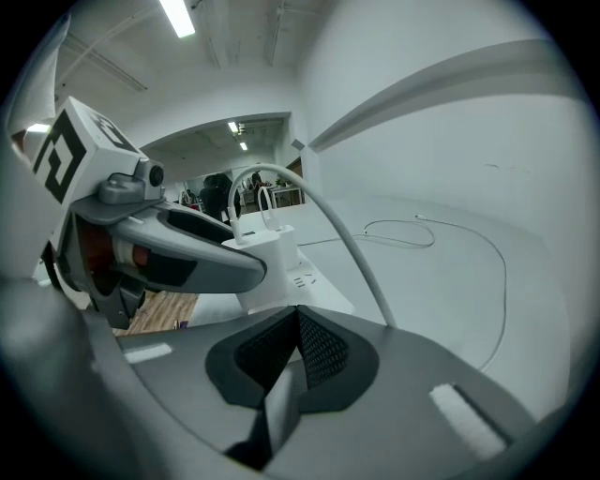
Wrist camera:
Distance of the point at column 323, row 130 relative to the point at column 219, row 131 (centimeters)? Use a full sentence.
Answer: The Euclidean distance from the point at column 219, row 131 to the point at column 323, row 130 measures 448 centimeters.
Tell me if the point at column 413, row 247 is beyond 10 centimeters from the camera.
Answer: yep
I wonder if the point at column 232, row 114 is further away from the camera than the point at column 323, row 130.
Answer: yep
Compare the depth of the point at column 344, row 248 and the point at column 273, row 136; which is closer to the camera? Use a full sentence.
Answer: Depth-wise, of the point at column 344, row 248 and the point at column 273, row 136, the nearer is the point at column 344, row 248.
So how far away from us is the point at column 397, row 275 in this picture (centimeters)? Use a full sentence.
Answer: The distance between the lens and the point at column 397, row 275 is 18 centimeters.
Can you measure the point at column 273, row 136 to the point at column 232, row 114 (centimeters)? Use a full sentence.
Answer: In the real scene, the point at column 273, row 136 and the point at column 232, row 114 are separated by 330 centimeters, point to point.
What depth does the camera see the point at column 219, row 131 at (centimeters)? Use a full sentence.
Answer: The estimated depth of the point at column 219, row 131 from the camera is 382 centimeters.
